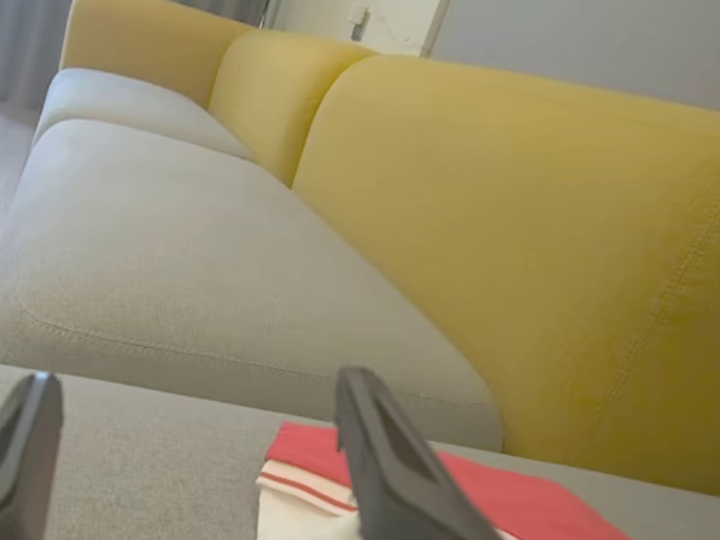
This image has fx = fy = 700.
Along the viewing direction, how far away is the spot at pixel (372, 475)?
3.5 inches
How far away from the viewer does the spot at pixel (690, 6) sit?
49.0 inches
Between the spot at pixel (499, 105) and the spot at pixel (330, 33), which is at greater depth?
The spot at pixel (330, 33)
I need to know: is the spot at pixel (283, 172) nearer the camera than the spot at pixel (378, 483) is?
No
